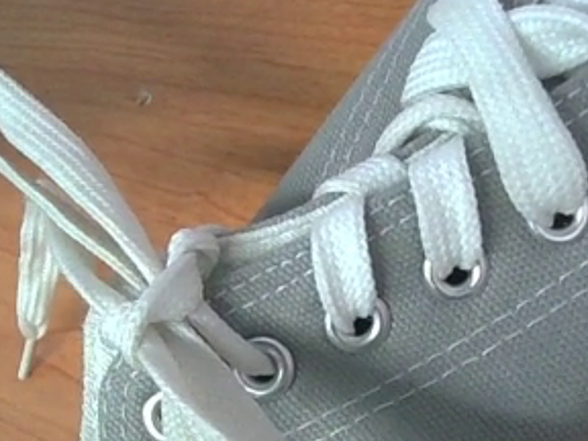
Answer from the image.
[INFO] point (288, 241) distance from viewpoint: 11.9 centimeters.
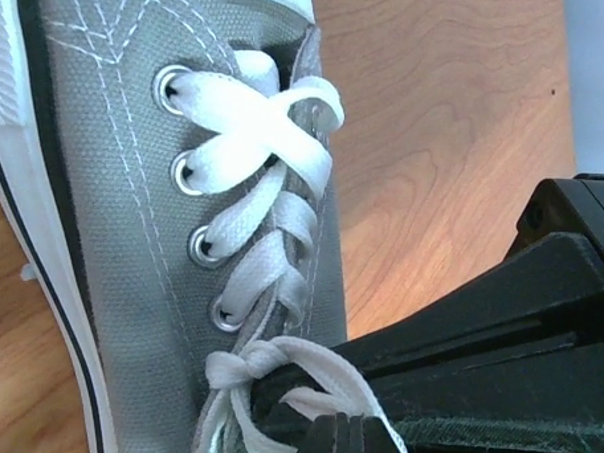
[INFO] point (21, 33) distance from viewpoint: 9.7 centimeters.
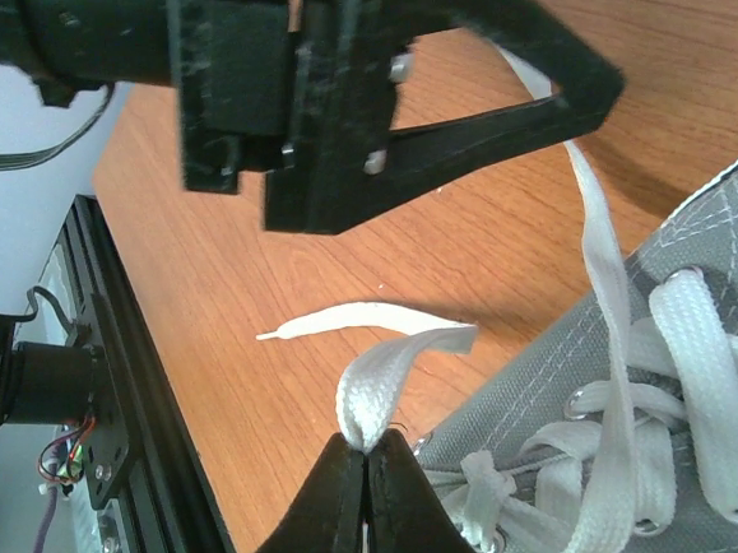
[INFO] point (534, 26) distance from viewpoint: 10.2 centimeters.
